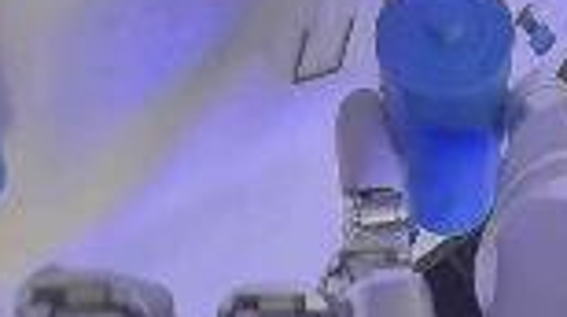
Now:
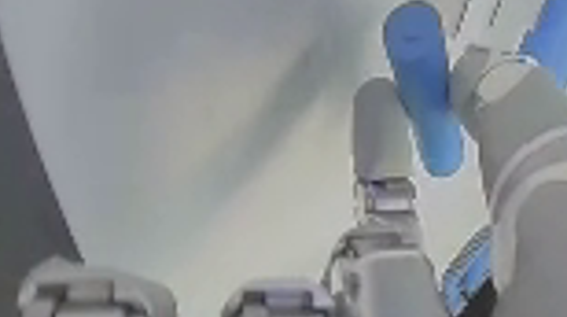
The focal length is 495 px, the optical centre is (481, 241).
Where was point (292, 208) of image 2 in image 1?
[149, 152]
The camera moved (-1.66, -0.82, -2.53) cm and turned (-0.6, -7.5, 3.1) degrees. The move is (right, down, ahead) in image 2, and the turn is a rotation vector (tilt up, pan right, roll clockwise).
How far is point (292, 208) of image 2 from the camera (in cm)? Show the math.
Match in image 1: (149, 152)
Lens distortion: too large to triangulate
Estimated depth ≈ 16.3 cm
